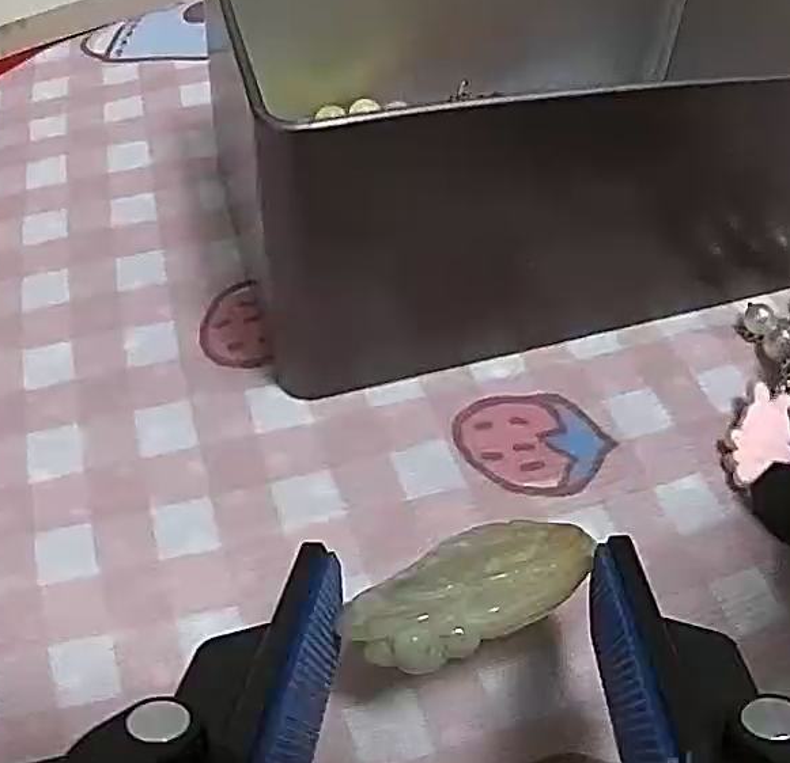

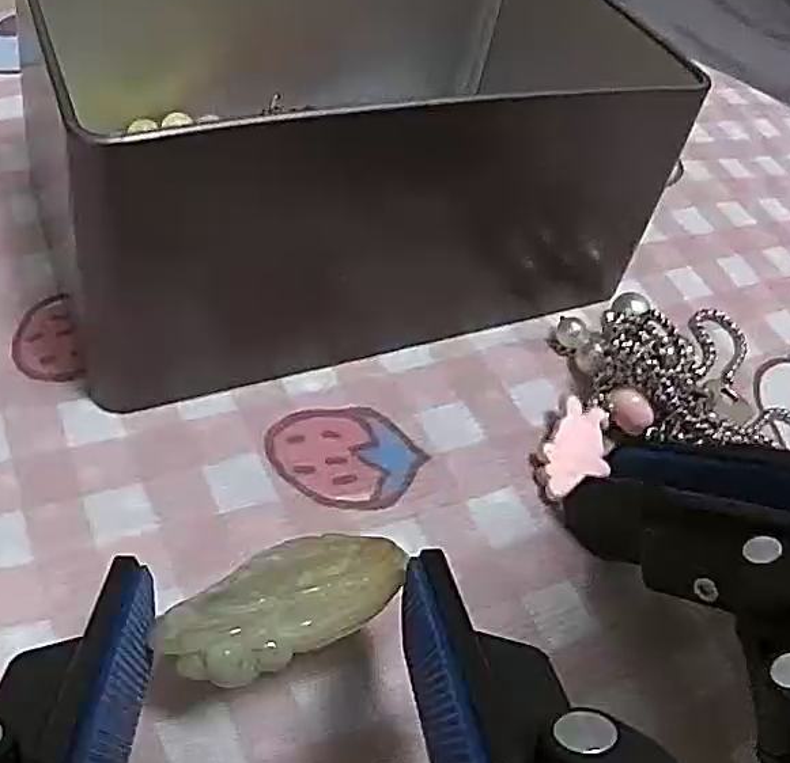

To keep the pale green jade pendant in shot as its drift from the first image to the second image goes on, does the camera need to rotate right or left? left
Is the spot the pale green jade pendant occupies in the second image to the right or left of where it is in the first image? left
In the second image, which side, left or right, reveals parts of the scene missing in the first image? right
